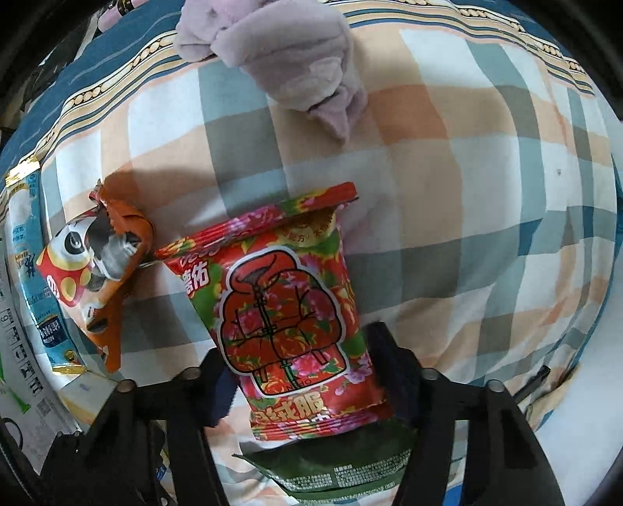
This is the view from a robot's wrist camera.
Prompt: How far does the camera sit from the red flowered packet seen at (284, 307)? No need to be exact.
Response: I'd say 8 centimeters.

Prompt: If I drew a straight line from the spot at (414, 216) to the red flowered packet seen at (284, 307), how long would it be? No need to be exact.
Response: About 6 centimeters apart.

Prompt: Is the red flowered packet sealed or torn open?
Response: Sealed

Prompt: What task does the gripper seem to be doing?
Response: Picking up a red packet

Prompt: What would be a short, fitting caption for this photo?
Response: Gripper over snack packets on checked cloth

